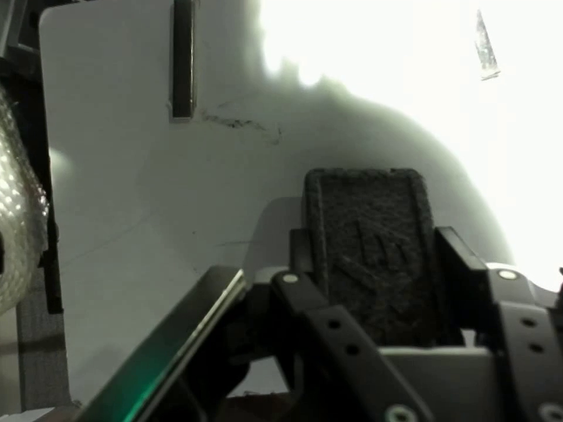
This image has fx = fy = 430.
The distance between the lens and pixel (x=99, y=281) is 8.4 in.
Between the dark felt-like block at (x=374, y=252) and the white desk at (x=112, y=193), the distance is 5.2 in.
The dark felt-like block at (x=374, y=252) is at a depth of 6.1 in.
From pixel (x=429, y=296) to pixel (x=562, y=122) it is 4.4 in.
From the camera, pixel (x=419, y=247) is more distant than pixel (x=533, y=381) by 3.2 in.
Between pixel (x=419, y=247) and pixel (x=99, y=281), the distance is 5.9 in.
